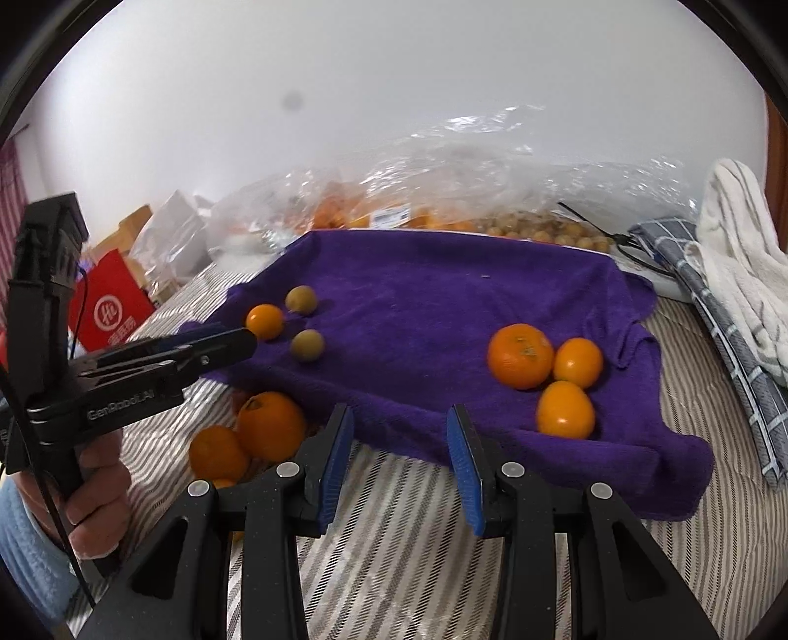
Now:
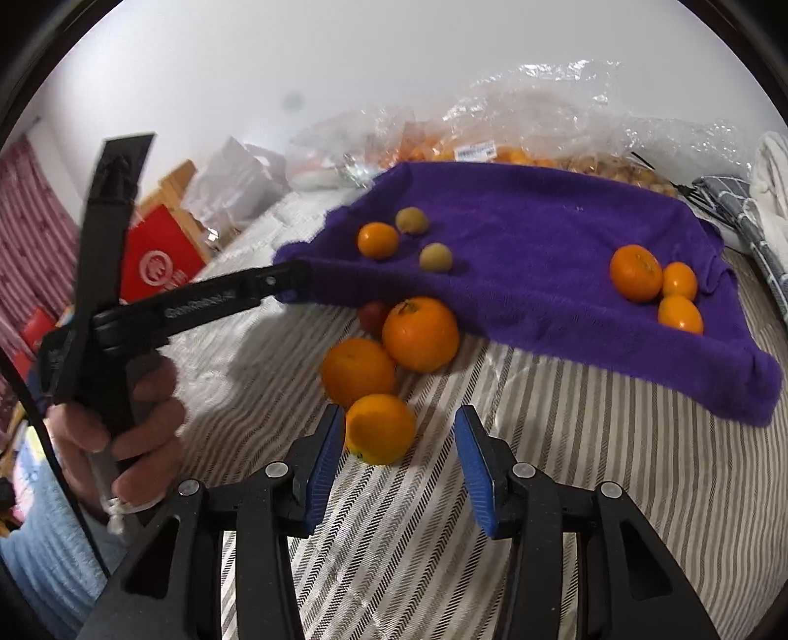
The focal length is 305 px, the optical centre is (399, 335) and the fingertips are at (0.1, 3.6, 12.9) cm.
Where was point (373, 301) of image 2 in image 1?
[242, 389]
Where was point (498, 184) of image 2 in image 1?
[402, 254]
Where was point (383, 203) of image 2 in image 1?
[289, 275]
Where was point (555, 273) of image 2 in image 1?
[430, 357]
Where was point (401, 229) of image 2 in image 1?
[289, 309]
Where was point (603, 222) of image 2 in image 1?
[508, 289]
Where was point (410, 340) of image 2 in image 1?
[253, 435]
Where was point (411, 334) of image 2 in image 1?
[254, 429]
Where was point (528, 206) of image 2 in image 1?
[430, 276]
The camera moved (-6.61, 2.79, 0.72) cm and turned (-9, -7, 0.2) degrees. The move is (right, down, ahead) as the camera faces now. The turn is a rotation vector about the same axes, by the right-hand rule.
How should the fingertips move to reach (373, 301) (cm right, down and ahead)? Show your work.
Same point in image 1: (242, 389)
Lens distortion: too large to triangulate
Depth ≈ 19.7 cm
Right of the camera = (x - centre x) × depth / focal length = (373 - 399) × 19.7 / 305 = -1.7 cm
Down from the camera = (y - centre y) × depth / focal length = (301 - 335) × 19.7 / 305 = -2.2 cm
Offset = (right, down, depth) - fingertips = (-1.7, -2.2, 19.7) - (0.1, 3.6, 12.9) = (-1.8, -5.8, 6.8) cm
Between the fingers? no
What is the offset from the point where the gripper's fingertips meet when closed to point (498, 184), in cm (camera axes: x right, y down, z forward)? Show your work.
Same point in image 1: (402, 254)
Lens distortion: too large to triangulate
Depth ≈ 28.1 cm
Right of the camera ≈ 10.4 cm
Down from the camera ≈ -15.8 cm
Offset = (right, down, depth) - fingertips = (10.4, -15.8, 28.1) - (0.1, 3.6, 12.9) = (10.3, -19.4, 15.2) cm
Between the fingers? no
